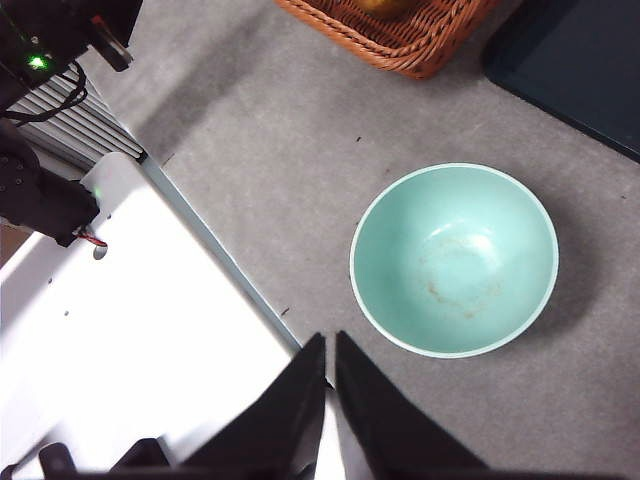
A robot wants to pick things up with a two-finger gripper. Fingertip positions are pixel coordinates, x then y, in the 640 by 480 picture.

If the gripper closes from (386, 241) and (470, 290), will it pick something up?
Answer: No

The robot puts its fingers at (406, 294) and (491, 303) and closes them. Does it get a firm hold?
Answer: No

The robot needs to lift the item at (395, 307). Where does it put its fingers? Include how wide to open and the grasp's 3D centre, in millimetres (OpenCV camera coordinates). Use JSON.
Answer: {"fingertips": [[481, 253], [561, 218]], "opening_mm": 52, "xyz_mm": [123, -1, 288]}

